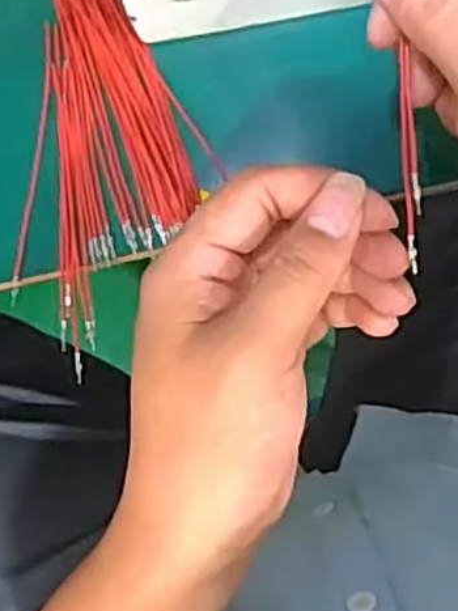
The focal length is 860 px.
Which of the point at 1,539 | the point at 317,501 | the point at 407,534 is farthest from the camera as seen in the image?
the point at 1,539

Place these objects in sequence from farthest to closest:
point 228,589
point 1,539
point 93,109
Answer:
point 1,539 > point 93,109 > point 228,589

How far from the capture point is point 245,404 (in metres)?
0.249

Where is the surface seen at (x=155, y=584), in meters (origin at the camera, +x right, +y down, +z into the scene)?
(-0.023, 0.086, 0.261)

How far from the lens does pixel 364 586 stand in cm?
35.2

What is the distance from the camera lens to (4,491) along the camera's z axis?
1.818 ft

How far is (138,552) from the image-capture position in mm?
265

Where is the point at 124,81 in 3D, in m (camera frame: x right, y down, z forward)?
(-0.040, -0.086, 0.342)

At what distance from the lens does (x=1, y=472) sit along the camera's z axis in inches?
21.96

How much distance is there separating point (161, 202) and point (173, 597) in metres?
0.151

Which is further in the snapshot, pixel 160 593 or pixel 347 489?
pixel 347 489

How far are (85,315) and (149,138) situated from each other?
73mm

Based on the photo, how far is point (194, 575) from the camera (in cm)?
26.3

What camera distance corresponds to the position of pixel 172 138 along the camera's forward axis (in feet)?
1.119

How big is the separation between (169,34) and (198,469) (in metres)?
0.168

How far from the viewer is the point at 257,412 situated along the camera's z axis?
24.9cm

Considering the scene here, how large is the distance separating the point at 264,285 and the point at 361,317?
0.064m

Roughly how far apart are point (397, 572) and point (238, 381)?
0.517ft

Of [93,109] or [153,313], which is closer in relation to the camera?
[153,313]

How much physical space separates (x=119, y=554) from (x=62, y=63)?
18.8 cm

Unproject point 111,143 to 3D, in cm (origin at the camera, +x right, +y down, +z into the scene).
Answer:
(-4.5, -6.2, 34.4)

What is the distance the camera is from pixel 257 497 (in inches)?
10.05

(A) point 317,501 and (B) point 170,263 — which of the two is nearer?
(B) point 170,263
